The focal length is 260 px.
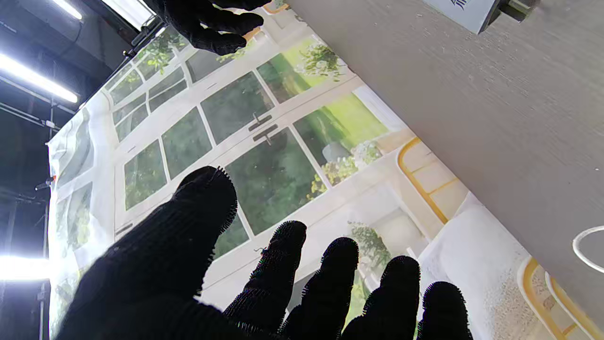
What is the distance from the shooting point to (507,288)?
40.9 centimetres

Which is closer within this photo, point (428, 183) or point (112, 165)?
point (428, 183)

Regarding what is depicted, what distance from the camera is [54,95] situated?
2.593 metres

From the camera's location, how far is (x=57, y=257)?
73.7cm

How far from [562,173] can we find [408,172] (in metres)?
0.287

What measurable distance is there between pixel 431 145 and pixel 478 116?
203 mm

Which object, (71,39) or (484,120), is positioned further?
(71,39)

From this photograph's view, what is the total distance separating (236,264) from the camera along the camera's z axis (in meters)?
0.549

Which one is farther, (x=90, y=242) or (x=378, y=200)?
(x=90, y=242)

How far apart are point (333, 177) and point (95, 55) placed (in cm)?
472.6

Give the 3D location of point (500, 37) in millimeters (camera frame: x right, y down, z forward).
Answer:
(163, -114, 202)

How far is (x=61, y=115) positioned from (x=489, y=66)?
3383 millimetres

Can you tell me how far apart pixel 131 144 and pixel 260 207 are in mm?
516

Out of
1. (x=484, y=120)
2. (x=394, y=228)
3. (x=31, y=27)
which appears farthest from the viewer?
(x=31, y=27)

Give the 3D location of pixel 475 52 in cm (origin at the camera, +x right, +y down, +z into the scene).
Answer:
(16.8, -11.9, 23.8)

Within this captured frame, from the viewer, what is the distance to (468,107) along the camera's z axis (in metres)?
0.304

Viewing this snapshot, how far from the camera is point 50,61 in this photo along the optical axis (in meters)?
3.224

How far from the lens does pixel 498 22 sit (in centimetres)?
19.6

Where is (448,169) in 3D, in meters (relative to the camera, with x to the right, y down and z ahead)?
(0.295, -0.022, 0.496)

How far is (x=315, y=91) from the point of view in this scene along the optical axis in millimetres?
659

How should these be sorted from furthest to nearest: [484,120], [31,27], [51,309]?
[31,27], [51,309], [484,120]

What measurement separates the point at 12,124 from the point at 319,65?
2683 millimetres

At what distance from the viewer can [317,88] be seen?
2.164 feet
